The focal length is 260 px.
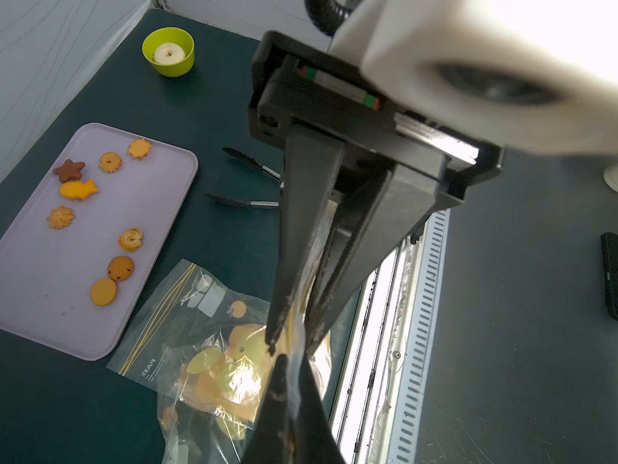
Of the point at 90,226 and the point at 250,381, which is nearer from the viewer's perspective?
the point at 250,381

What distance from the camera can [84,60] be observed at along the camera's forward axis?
0.553 metres

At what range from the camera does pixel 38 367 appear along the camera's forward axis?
380 millimetres

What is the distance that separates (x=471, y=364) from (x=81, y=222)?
72.6 cm

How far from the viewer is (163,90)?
0.567m

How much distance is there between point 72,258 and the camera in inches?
16.99

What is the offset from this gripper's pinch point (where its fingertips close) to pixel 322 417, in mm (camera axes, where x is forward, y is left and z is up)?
(-28, -10, 3)

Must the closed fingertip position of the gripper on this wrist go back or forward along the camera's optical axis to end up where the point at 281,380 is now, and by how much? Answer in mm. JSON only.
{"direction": "back", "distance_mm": 17}

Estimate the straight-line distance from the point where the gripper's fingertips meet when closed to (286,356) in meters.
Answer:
0.009

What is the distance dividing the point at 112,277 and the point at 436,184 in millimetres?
515

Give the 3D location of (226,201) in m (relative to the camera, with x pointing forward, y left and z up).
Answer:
(0.488, 0.159, 0.056)

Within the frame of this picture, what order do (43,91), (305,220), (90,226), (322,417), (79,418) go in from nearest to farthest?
(322,417) → (305,220) → (79,418) → (90,226) → (43,91)

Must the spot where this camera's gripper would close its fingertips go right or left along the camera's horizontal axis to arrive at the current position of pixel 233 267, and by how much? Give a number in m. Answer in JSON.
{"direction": "left", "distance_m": 0.131}

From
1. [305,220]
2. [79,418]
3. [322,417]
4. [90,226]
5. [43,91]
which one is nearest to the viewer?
[322,417]

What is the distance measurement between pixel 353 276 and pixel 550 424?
56.2 cm

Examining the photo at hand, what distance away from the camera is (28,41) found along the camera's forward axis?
440mm

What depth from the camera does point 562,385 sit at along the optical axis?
46.8 cm

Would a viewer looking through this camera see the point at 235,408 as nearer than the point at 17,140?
Yes

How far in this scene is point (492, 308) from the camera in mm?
495

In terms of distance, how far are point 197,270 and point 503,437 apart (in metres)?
0.548

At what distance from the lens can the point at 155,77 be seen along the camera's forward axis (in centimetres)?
57.6

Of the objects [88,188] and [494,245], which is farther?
[494,245]

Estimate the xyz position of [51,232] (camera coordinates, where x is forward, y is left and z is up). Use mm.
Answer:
(440, 471, 0)

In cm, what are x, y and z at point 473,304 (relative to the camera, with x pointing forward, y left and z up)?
(49.4, -29.2, -12.0)

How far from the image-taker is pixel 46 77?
19.17 inches

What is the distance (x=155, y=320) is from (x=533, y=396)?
2.064 ft

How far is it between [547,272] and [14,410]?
91.8cm
